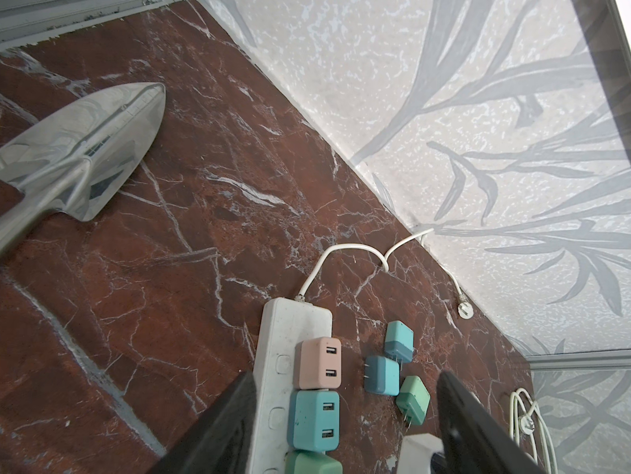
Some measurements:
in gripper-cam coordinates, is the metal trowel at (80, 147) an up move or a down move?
up
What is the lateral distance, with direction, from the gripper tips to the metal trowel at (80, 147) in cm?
left 22.2 centimetres
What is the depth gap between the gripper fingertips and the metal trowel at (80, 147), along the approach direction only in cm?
16.6 centimetres
